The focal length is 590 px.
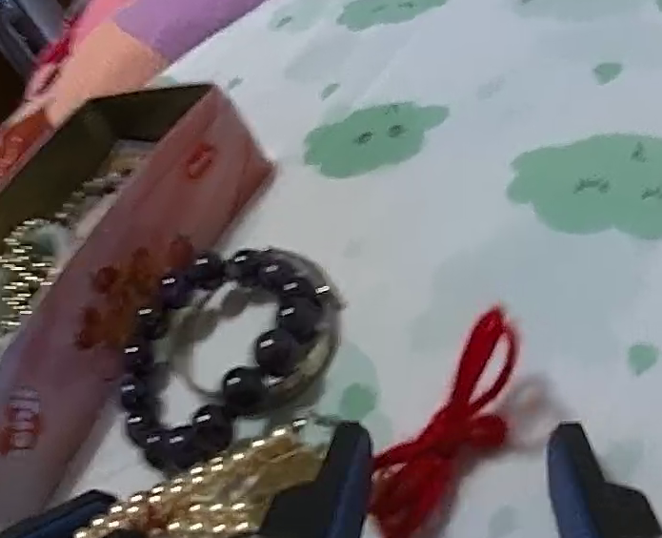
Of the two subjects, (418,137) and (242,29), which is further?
(242,29)

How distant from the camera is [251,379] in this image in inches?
6.25

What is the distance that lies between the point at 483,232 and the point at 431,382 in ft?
0.168

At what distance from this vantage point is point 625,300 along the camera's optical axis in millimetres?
132

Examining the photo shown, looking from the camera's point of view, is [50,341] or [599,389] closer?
[599,389]

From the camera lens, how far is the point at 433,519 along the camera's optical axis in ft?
0.402

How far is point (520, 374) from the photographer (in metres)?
0.135

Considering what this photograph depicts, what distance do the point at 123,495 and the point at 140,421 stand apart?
27mm

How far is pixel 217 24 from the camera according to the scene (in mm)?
762

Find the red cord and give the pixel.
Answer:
(468, 415)

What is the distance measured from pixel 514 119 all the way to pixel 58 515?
19.5 cm

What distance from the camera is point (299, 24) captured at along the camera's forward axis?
35.1 cm

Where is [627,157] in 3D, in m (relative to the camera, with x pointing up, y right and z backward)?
(0.035, 0.090, -0.160)

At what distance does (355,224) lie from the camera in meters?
0.203

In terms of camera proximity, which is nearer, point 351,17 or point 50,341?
point 50,341

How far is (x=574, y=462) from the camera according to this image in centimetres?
9.2

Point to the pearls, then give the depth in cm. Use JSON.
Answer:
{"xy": [201, 491], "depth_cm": 14.3}

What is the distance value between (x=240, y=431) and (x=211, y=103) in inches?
5.25

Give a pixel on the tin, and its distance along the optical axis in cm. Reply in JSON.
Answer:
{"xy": [39, 405], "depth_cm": 19.0}

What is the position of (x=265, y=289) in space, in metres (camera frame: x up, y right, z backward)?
(-0.007, -0.023, -0.201)
